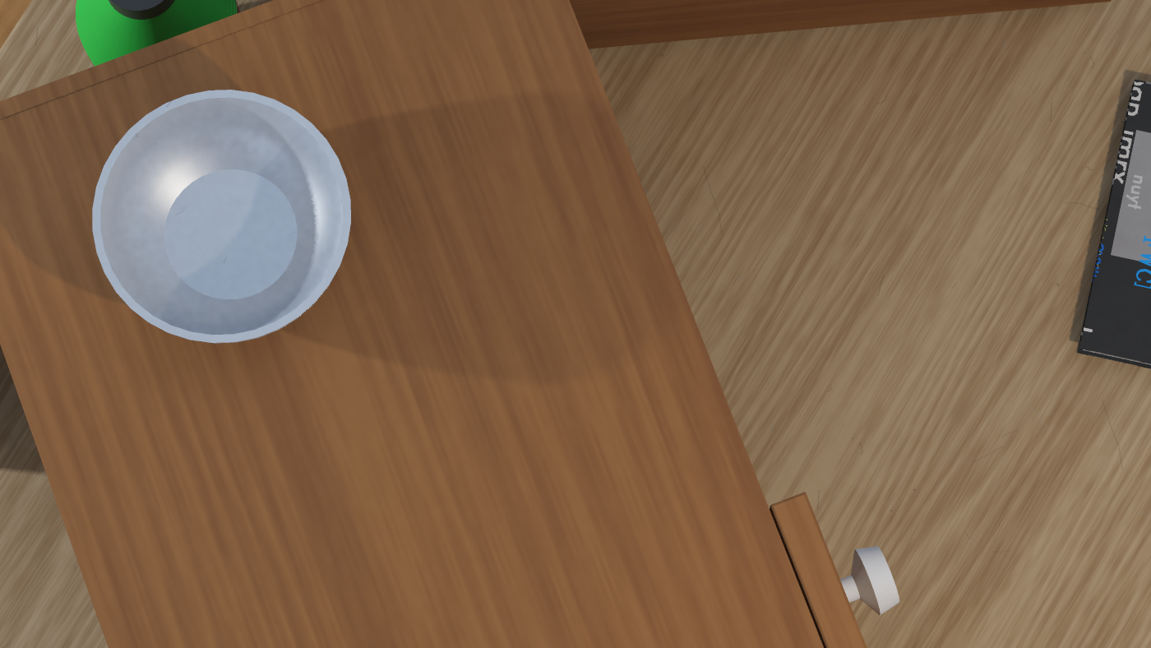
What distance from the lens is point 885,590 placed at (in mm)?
1562

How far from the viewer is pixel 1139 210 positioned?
5.567 feet

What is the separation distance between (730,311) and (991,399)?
117 mm

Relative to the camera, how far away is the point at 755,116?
1.719 m

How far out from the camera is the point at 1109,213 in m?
1.697

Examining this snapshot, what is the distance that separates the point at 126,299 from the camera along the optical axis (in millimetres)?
1459

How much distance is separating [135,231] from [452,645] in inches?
7.69

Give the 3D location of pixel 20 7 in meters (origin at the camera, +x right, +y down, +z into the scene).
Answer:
(-0.358, -0.204, 2.558)

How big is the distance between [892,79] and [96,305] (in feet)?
1.319

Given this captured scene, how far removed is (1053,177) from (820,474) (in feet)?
0.539

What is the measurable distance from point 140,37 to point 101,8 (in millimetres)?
20

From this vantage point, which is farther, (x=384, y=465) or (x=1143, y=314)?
(x=1143, y=314)

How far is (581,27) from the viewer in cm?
168.9

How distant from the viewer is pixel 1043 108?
5.635 feet

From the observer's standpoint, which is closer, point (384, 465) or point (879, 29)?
point (384, 465)

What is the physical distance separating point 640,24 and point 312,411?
29.0 cm

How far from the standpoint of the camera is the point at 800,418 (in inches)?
66.65

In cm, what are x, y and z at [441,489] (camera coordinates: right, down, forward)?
(-5.0, 6.2, 147.9)

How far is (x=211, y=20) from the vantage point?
159.3 cm

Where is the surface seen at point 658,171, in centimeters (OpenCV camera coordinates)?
(3.6, -6.6, 171.5)

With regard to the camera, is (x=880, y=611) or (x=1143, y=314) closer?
(x=880, y=611)
